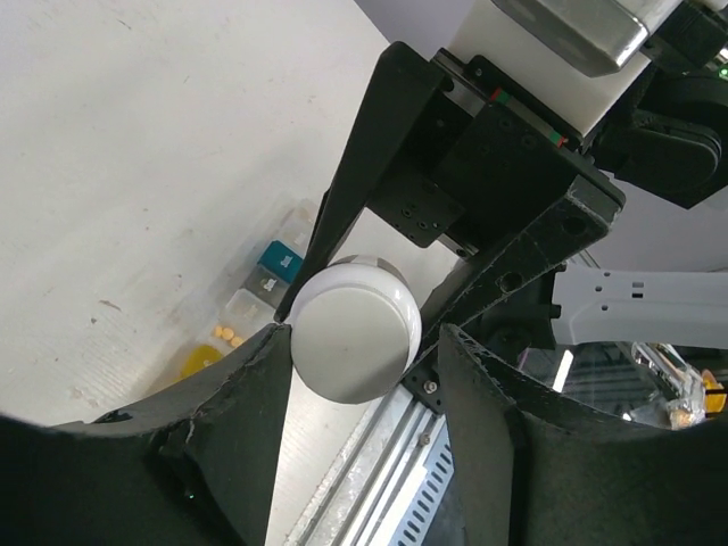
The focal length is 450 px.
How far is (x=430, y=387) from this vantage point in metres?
0.47

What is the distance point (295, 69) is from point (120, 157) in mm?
222

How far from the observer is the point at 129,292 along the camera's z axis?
0.35 metres

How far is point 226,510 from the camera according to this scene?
0.08 m

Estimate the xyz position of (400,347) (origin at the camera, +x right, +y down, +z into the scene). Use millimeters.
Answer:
(12, 23, 147)

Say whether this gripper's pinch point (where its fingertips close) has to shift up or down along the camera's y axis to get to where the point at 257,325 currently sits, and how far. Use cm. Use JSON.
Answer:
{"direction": "down", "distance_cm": 2.5}

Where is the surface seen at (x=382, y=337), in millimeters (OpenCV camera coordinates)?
(6, 19, 145)

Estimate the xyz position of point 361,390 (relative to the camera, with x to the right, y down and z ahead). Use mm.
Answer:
(-1, 38, 150)

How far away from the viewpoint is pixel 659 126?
198mm

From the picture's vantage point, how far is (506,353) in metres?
0.42

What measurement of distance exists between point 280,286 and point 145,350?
0.12 metres

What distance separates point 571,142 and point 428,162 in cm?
5.8

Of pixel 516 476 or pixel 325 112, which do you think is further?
pixel 325 112

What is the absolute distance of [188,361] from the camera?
1.124ft

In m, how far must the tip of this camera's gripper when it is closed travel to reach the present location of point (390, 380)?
0.02

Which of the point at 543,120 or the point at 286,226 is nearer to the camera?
the point at 543,120

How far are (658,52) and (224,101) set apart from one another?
0.41 m

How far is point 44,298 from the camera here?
321mm

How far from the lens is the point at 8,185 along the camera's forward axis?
327 millimetres

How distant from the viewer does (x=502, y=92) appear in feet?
0.51

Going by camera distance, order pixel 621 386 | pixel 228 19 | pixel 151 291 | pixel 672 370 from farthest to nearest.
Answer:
pixel 672 370, pixel 621 386, pixel 228 19, pixel 151 291

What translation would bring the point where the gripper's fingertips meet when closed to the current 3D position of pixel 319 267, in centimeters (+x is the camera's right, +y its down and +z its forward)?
(-1.9, -2.2, 4.1)

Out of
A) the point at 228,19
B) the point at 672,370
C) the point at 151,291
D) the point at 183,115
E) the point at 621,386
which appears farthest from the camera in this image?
the point at 672,370

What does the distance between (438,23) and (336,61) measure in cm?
16.5

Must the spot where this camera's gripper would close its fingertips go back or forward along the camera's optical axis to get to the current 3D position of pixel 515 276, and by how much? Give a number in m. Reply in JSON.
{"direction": "forward", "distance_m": 0.027}

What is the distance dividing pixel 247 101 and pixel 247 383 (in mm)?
423

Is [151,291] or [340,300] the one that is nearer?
[340,300]
